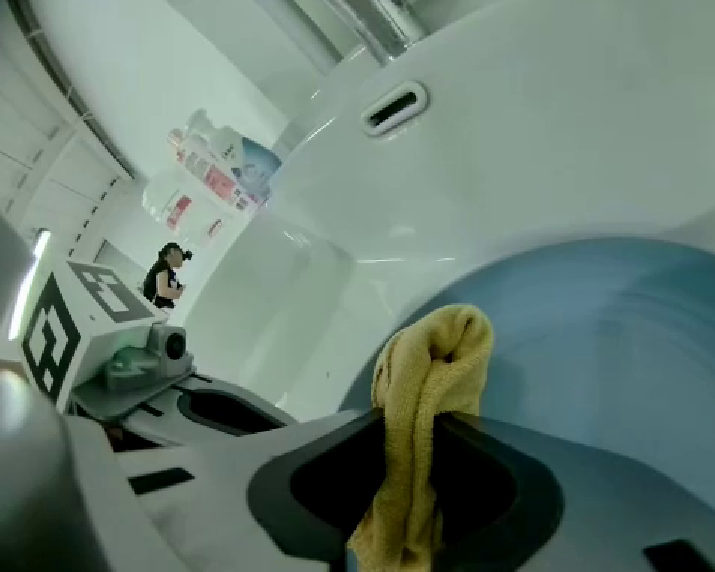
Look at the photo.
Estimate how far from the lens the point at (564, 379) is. 6.8 cm.
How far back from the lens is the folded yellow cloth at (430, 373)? 8.8 cm.
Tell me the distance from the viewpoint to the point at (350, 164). 17.4 cm.
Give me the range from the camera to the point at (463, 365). 8.6 cm.
